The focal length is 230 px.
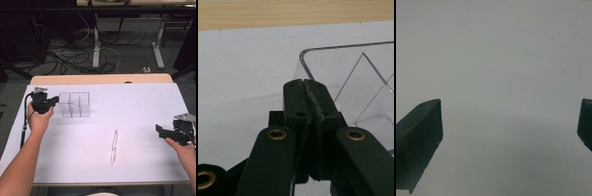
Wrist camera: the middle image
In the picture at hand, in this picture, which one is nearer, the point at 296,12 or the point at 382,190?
the point at 382,190

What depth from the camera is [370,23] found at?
1.101 feet

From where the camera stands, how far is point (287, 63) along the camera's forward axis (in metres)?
0.25

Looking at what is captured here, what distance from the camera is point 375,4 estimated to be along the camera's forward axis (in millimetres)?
421

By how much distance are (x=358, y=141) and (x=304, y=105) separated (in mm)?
27

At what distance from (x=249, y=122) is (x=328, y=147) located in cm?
12.8

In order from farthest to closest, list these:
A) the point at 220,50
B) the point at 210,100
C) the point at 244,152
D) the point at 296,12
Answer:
the point at 296,12 → the point at 220,50 → the point at 210,100 → the point at 244,152

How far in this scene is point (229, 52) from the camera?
0.811 feet

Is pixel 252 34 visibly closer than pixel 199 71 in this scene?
No

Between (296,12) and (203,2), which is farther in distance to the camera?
(296,12)

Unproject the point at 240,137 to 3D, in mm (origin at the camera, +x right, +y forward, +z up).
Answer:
(-47, 190, -33)

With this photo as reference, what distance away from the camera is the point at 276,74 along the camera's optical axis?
24.1cm

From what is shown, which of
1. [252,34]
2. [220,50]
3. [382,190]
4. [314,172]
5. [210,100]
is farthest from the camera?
[252,34]

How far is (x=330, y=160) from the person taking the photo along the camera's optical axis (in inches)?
3.28

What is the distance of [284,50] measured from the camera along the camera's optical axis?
26.6 cm

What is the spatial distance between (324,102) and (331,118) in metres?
0.01

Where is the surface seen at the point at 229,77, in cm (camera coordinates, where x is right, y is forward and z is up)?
(-6.6, 22.7, 2.1)

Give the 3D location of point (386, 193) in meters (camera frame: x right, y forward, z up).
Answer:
(0.020, 0.053, -0.022)

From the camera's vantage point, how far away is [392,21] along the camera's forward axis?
351 millimetres

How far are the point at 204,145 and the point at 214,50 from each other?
0.11 m

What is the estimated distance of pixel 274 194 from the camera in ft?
0.17

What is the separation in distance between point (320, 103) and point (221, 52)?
0.19 meters

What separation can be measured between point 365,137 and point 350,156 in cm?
1.1
